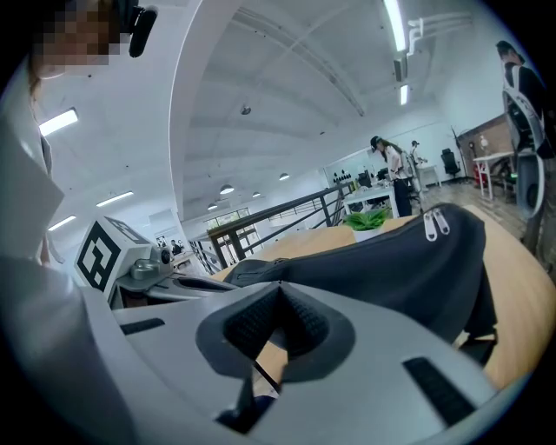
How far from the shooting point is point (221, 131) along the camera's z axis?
315.4cm

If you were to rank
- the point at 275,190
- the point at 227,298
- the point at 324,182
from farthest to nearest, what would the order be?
the point at 275,190
the point at 324,182
the point at 227,298

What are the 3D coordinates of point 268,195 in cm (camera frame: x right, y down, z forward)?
(-49.4, -113.6, 615.5)

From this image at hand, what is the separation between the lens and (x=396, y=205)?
153.1cm

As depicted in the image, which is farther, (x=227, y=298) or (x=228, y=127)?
(x=228, y=127)

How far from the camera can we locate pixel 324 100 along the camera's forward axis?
2990mm

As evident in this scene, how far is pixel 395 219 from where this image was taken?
0.541 meters

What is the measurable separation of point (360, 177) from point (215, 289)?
381.1cm

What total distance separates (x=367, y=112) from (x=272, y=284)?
6426 mm

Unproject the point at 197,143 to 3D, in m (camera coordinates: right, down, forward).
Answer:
(-2.387, -2.200, 3.172)

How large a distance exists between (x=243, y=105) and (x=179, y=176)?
5.796 feet

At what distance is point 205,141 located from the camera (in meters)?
3.214

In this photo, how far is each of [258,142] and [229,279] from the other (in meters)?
4.981

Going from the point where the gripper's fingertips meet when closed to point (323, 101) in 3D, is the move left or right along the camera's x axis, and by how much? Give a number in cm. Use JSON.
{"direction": "right", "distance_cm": 132.5}

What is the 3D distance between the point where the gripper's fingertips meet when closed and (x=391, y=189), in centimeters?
210.2

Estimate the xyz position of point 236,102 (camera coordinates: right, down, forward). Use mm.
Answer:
(-983, -2704, 2361)

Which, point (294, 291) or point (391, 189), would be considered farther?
point (391, 189)

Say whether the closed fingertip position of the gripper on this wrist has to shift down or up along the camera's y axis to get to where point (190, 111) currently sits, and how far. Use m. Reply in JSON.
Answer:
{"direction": "up", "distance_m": 1.123}

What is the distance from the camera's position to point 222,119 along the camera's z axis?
9.004 feet

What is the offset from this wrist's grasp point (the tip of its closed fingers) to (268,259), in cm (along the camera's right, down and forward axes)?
(-5.0, 16.8, 59.2)

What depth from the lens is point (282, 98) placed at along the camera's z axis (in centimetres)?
266.4

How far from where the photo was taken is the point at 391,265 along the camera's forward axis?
0.110 m

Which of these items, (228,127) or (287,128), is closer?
(228,127)

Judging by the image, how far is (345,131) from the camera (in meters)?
4.549

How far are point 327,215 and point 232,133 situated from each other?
3622mm

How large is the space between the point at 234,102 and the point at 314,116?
277.2cm

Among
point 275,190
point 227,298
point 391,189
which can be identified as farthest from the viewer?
point 275,190
